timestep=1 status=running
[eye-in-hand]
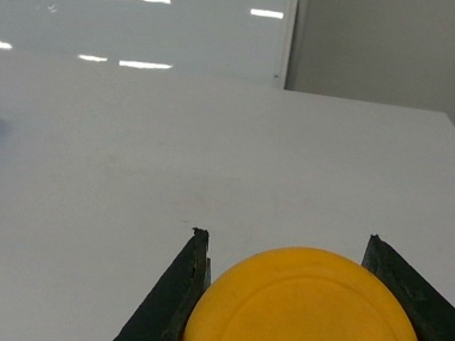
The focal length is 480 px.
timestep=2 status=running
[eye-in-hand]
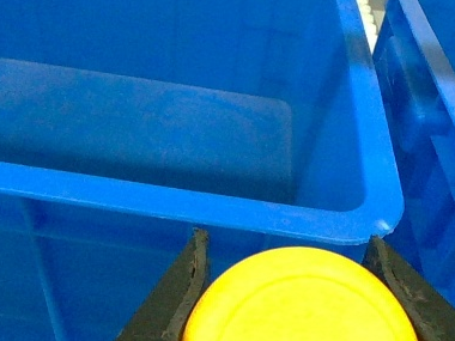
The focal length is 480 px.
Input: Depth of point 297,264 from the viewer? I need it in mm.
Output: Its depth is about 77 mm.
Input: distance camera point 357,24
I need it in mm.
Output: Somewhere near 317 mm.
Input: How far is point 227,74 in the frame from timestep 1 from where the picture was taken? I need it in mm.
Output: Close to 746 mm.
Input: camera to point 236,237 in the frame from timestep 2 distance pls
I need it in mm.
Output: 173 mm.
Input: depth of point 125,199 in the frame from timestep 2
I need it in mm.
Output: Its depth is about 171 mm.
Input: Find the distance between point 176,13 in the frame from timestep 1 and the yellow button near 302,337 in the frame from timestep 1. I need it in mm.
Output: Somewhere around 717 mm.
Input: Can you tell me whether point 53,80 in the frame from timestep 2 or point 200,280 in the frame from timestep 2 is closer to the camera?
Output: It looks like point 200,280 in the frame from timestep 2 is nearer.
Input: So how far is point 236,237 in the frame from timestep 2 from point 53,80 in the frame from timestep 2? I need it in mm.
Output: approx 390 mm
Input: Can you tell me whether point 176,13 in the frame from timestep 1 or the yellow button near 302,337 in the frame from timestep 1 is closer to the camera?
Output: The closer one is the yellow button near 302,337 in the frame from timestep 1.
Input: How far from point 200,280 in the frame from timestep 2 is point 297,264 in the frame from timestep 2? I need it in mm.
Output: Roughly 17 mm.
